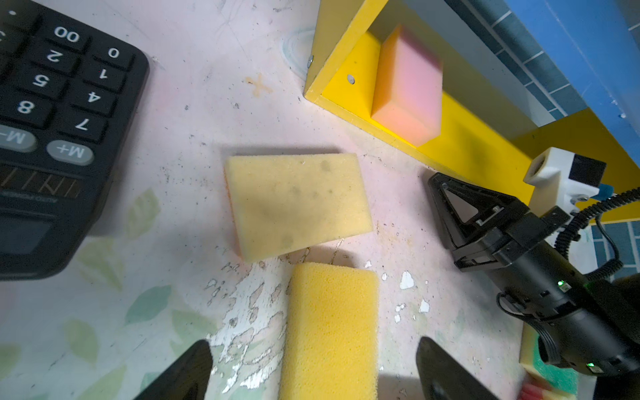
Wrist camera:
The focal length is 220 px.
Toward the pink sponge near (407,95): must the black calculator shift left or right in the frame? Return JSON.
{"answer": "right"}

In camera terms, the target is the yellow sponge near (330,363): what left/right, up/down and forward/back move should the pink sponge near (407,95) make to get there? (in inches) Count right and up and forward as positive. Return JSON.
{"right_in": -3.2, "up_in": -8.2, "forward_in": -2.5}

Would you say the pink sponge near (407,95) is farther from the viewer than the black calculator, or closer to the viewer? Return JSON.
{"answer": "farther"}

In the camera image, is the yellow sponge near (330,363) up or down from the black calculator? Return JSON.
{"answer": "down"}

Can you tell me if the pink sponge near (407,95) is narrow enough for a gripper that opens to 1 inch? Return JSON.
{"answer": false}

